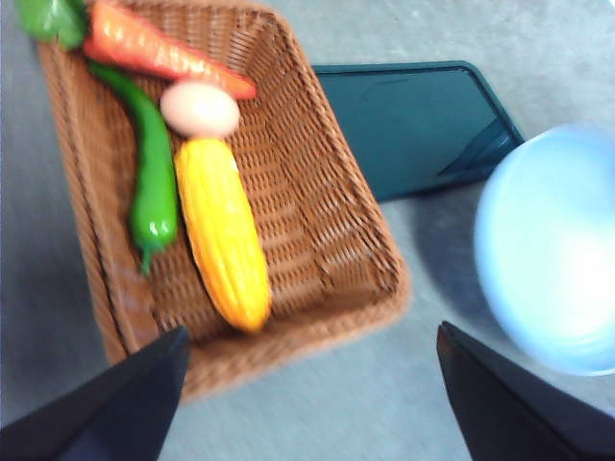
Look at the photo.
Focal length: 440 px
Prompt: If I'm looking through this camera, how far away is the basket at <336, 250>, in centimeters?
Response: It's roughly 34.1 cm from the lens.

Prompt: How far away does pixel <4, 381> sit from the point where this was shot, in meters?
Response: Approximately 0.252 m.

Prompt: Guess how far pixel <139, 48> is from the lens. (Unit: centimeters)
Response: That's 31.6 cm.

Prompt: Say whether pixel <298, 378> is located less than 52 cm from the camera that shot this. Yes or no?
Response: Yes

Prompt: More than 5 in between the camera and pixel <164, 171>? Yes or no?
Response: Yes

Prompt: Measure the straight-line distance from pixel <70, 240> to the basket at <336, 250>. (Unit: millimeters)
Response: It comes to 189 mm.

